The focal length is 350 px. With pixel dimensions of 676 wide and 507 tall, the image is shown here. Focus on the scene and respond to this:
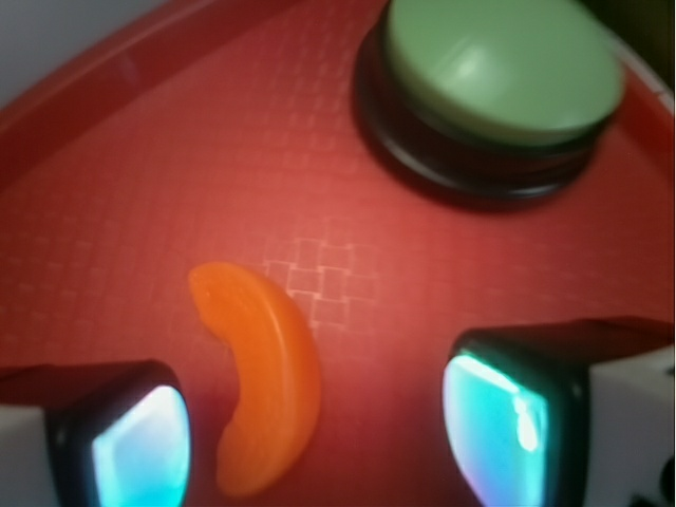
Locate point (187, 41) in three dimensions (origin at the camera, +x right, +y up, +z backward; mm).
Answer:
(-52, 84, -129)

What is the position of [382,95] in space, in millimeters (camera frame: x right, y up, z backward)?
(19, 51, -108)

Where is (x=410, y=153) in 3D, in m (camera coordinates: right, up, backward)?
(0.028, 0.033, -0.110)

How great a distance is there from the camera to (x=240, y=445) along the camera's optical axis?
85mm

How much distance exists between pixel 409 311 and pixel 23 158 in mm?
144

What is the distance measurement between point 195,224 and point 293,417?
0.067 m

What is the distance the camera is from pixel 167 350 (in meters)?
0.101

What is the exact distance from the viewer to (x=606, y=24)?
0.508ft

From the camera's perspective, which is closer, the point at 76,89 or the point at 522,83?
the point at 522,83

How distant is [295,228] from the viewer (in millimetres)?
113

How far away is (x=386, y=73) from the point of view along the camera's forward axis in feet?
0.343

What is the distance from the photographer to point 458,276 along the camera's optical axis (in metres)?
0.109

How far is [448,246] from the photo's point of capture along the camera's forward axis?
0.366ft

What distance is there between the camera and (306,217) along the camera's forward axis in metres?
0.114

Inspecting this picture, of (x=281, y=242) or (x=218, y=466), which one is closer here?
(x=218, y=466)

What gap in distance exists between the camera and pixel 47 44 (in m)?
0.118

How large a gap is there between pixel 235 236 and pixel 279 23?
95 mm

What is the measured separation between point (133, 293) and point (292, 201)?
0.189ft

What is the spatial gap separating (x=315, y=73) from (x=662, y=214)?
0.142 m

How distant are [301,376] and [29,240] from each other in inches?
4.06

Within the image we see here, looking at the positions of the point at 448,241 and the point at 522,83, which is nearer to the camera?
the point at 522,83
